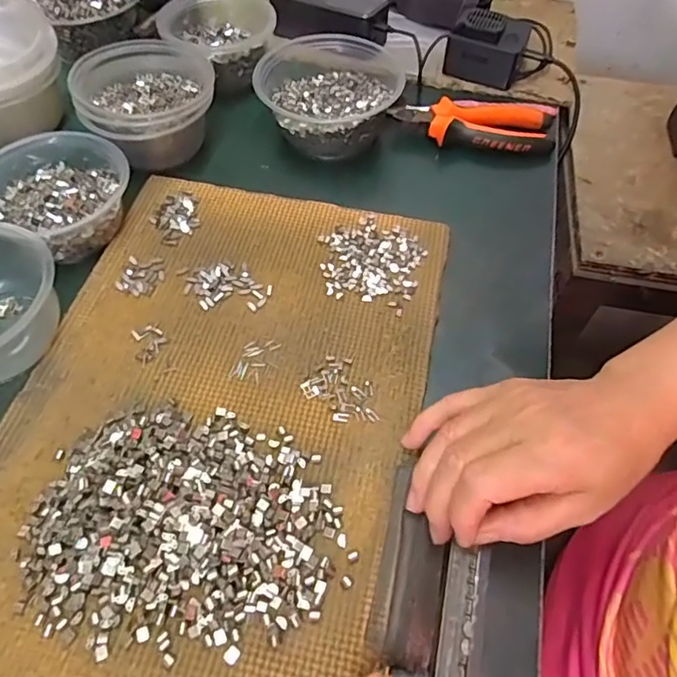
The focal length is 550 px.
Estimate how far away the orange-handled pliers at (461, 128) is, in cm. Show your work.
Edges: (388, 115), (553, 129)
Actual size parallel to the image plane ~ 16.7 cm
Size in the image = sqrt((553 - 388)**2 + (129 - 115)**2) = 166 px
Distance = focal length * actual size / size in the image = 550 * 16.7 / 166 = 55.3 cm
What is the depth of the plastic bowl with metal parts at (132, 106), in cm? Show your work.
Edges: (67, 87), (215, 87)
Actual size parallel to the image plane ~ 13.5 cm
Size in the image = 215 - 67 = 148 px
Distance = focal length * actual size / size in the image = 550 * 13.5 / 148 = 50.2 cm
